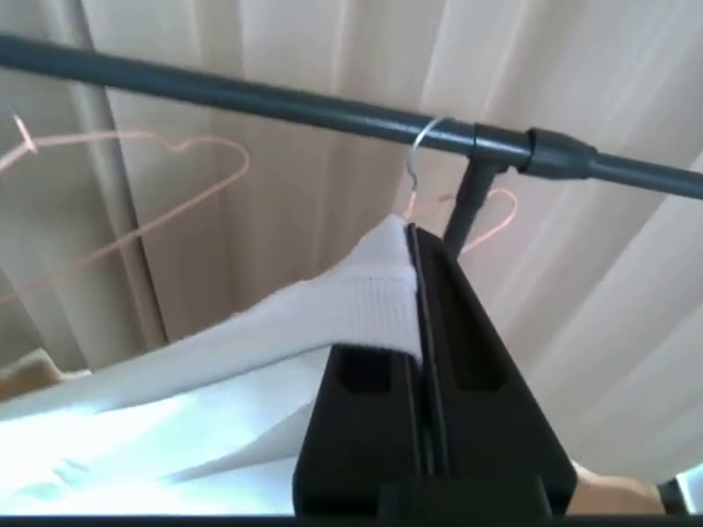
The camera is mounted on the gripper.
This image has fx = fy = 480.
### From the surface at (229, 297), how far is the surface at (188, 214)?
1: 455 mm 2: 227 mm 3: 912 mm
2

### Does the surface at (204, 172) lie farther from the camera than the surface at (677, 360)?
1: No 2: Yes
1

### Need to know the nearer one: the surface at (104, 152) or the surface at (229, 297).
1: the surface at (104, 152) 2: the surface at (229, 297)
1

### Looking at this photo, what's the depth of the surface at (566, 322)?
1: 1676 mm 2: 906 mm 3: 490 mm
2

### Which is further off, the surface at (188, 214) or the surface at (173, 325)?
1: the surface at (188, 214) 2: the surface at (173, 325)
2

